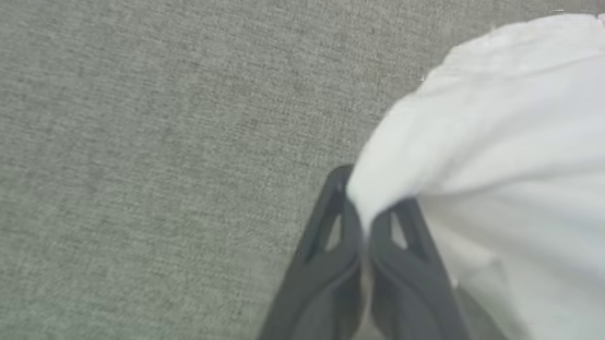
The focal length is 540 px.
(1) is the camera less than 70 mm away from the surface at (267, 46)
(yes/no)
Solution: No.
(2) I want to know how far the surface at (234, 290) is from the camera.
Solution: 146 mm.
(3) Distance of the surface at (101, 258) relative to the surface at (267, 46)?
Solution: 78 mm.
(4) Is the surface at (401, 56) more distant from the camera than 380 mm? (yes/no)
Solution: No.
